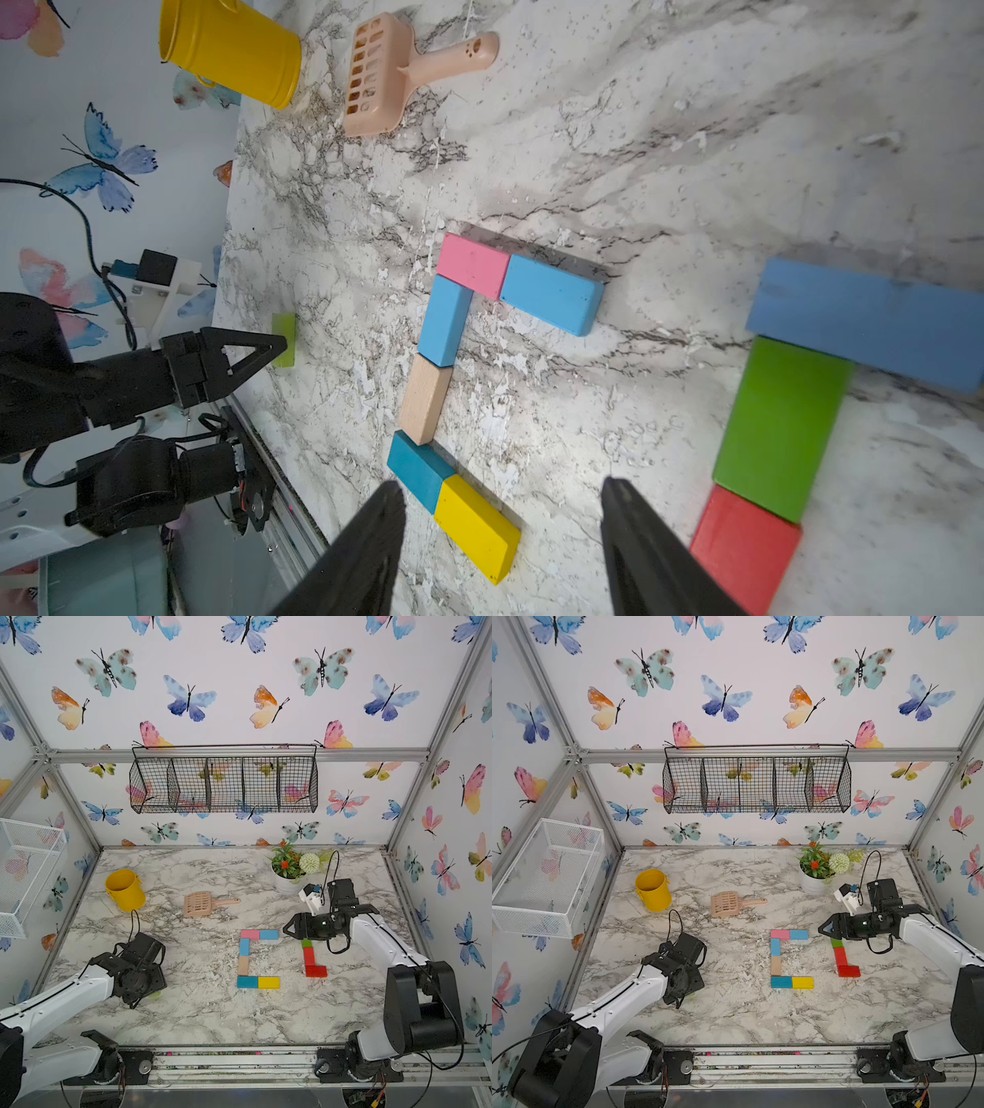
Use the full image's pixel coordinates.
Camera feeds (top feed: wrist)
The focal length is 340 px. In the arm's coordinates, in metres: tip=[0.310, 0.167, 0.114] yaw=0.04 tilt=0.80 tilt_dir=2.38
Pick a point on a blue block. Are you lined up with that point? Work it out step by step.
Blue block: pixel (872, 330)
Spot straight below the gripper: (617, 421)
Offset right in the image ~ 0.093 m
Offset up in the image ~ 0.045 m
Image right, in the arm's axes = (cos(yaw), sin(yaw)) = (cos(0.04), sin(0.04)) = (0.999, 0.040)
Image up, in the arm's axes = (-sin(yaw), cos(yaw)) = (-0.040, 0.999)
Move = offset right * image right + offset up * image up = 0.093 * (0.999, 0.040) + 0.045 * (-0.040, 0.999) = (0.091, 0.049) m
Target = tip + move = (0.310, 0.167) + (0.091, 0.049) = (0.401, 0.216) m
Length of the move = sqrt(0.091**2 + 0.049**2) = 0.103 m
Lined up (within 0.02 m)? 0.103 >= 0.02, so no
